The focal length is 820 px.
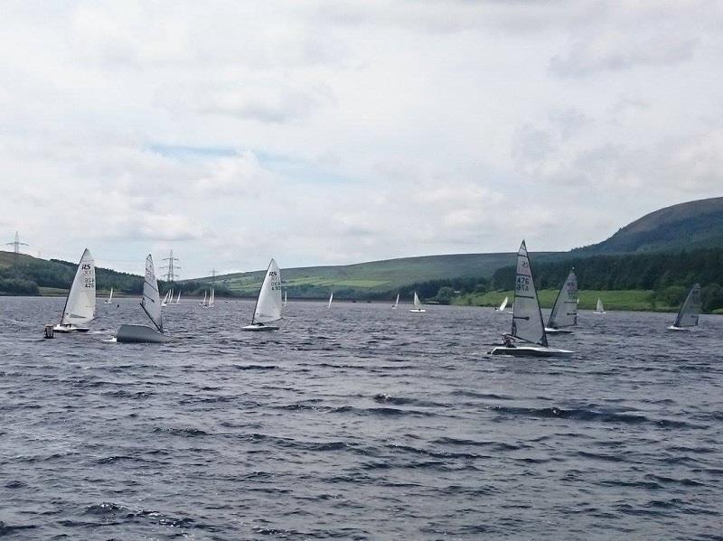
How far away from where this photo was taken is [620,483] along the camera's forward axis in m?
28.8

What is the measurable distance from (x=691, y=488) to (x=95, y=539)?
19.8 meters

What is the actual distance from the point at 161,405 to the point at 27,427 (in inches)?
329

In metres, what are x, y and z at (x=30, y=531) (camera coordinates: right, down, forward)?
(-9.06, 7.14, 22.36)

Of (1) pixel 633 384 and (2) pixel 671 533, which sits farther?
(1) pixel 633 384

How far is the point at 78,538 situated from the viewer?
2191 centimetres

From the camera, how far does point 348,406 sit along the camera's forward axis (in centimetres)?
4447

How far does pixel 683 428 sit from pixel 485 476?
15.4 metres

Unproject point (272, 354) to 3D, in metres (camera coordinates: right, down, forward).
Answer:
(-8.58, 8.10, 78.81)

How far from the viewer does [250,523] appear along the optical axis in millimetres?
23625

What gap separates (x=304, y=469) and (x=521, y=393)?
24414 millimetres

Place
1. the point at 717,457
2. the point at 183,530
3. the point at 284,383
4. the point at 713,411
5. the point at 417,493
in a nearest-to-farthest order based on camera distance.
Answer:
the point at 183,530 → the point at 417,493 → the point at 717,457 → the point at 713,411 → the point at 284,383

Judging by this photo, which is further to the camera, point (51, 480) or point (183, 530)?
point (51, 480)

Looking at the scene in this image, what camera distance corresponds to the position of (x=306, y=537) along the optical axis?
22531mm

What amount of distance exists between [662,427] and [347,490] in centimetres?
1984

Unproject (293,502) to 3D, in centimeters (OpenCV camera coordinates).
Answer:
(-215, 732, 2578)

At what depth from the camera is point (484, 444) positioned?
34.8 meters

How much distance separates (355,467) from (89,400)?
816 inches

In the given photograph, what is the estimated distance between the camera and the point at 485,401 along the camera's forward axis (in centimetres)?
4741

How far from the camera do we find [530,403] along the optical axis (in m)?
47.1

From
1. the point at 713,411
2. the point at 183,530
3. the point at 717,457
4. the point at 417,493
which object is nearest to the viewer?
the point at 183,530

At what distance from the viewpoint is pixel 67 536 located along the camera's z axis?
72.3 feet

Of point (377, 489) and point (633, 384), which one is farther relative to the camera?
point (633, 384)
